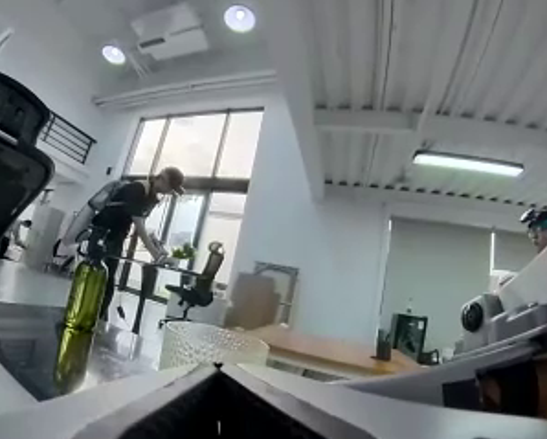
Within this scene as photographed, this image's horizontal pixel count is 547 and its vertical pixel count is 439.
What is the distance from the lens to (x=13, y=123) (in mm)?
555

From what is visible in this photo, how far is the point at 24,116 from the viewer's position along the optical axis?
0.585 m

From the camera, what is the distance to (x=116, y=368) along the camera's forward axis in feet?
1.017

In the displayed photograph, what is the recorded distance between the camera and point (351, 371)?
110.5 centimetres

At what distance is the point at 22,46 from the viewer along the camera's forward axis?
2.855 m

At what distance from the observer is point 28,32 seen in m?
2.848
